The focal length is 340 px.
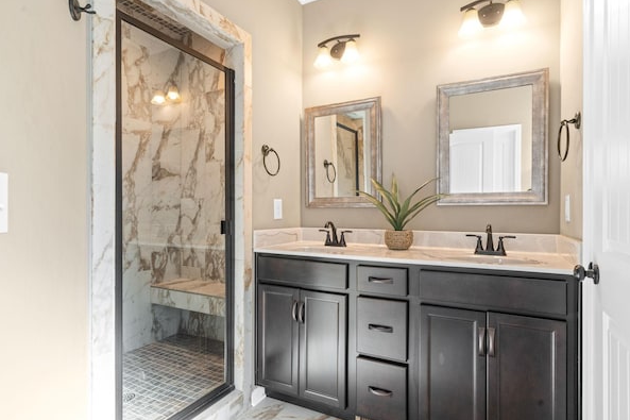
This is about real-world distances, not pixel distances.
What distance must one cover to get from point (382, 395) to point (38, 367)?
141 cm

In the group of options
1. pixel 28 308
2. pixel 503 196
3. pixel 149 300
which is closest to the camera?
pixel 28 308

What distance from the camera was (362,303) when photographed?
5.76ft

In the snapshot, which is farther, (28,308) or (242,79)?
(242,79)

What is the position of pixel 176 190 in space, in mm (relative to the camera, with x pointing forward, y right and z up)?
(2833, -1125, 157)

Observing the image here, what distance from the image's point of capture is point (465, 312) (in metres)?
1.52

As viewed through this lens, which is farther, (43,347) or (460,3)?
(460,3)

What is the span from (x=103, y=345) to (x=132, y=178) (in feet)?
5.55

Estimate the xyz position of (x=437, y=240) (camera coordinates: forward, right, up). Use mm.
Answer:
(2127, 760, -191)

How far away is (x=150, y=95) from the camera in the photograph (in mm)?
2830

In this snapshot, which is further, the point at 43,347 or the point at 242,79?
the point at 242,79

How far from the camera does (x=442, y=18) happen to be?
2.14 m

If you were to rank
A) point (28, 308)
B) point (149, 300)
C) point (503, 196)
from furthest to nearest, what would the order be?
point (149, 300) → point (503, 196) → point (28, 308)

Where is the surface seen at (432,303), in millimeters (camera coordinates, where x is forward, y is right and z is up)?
(1589, 547, -433)

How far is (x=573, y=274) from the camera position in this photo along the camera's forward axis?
1.29 metres

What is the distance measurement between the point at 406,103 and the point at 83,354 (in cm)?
212

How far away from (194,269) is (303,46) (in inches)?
76.3

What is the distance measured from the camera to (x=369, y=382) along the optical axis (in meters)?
1.74

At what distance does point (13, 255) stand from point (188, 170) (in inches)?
70.0

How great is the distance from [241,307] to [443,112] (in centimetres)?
170

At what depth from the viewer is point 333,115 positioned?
248 cm

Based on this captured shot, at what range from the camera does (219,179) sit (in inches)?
92.9

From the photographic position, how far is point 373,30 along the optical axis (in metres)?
2.36
